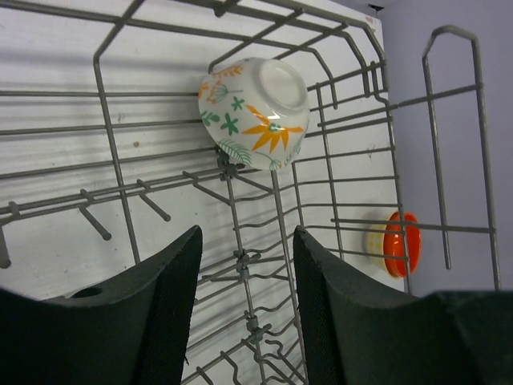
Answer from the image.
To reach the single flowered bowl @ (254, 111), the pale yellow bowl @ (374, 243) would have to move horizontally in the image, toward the left.
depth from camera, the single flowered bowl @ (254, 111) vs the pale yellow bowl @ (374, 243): closer
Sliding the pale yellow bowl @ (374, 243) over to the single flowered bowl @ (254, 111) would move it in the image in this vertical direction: up.
